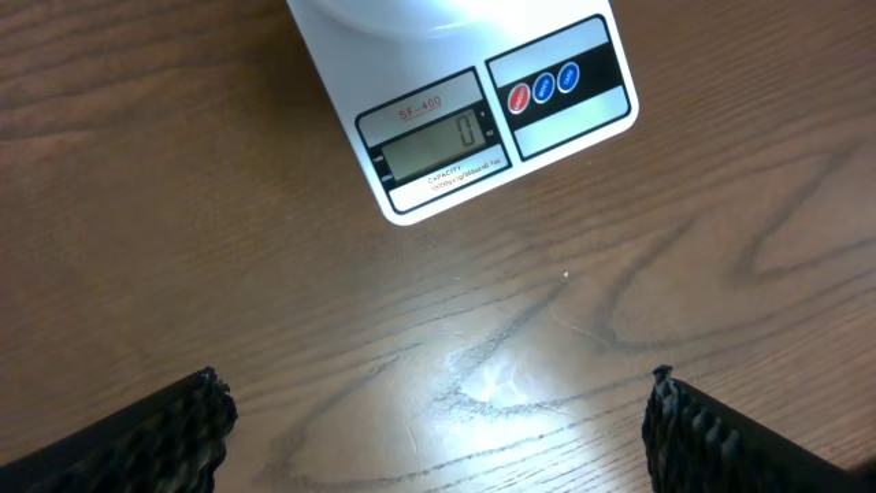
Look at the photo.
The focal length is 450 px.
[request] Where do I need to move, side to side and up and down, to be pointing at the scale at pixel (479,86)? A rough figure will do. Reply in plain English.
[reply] Getting the TCP in line with the scale at pixel (479,86) takes 2 centimetres right and 5 centimetres up.
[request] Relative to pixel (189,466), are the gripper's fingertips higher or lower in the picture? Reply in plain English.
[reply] The gripper's fingertips are higher in the picture.
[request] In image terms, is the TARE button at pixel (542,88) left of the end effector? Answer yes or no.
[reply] no
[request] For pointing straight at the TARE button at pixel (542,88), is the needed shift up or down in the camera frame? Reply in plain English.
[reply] Seen from the hand camera, aiming at the TARE button at pixel (542,88) calls for a shift up.
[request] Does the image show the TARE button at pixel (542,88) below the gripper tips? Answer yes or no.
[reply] No.
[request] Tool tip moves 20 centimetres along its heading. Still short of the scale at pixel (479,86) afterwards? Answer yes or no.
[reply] no
